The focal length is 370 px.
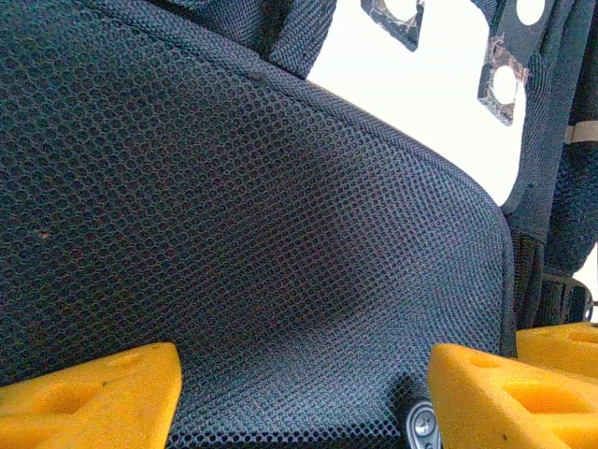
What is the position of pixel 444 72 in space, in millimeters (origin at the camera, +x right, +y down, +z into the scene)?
(50, -52, 125)

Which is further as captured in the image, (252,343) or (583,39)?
(583,39)

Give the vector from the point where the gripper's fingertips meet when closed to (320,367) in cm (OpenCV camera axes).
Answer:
(0.5, 0.6, 1.3)

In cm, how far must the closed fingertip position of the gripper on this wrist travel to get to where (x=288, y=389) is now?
1.4

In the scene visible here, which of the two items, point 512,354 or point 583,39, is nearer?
point 512,354

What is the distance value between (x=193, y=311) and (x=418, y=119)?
9.1 centimetres

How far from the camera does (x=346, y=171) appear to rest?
10.6cm

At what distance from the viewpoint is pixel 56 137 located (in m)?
0.077

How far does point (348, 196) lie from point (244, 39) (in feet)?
0.165

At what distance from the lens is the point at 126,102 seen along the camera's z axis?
0.082 metres

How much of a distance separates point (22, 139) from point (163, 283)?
4.2 cm

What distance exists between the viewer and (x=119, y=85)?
0.082 metres

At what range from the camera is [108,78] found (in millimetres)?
81

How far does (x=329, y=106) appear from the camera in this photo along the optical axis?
102 millimetres

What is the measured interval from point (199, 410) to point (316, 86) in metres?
0.089

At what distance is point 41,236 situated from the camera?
0.077 meters

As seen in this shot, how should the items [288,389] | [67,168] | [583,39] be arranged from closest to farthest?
[67,168] → [288,389] → [583,39]

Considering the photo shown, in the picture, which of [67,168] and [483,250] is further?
[483,250]

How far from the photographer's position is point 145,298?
0.087m

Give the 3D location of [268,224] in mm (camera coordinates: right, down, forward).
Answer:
(-8, -1, 98)

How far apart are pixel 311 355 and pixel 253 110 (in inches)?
2.71

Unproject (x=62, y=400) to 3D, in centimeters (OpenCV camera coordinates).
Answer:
(-4.5, 3.4, 7.1)

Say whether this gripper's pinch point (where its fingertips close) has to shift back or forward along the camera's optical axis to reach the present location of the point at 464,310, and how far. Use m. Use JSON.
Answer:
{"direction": "forward", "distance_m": 0.035}

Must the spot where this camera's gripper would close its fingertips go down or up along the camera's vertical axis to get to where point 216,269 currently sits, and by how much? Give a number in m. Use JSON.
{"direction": "up", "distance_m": 0.023}

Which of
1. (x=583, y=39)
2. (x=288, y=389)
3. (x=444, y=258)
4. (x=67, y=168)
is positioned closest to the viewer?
(x=67, y=168)

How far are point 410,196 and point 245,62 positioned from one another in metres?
0.063

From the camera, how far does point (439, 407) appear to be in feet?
0.289
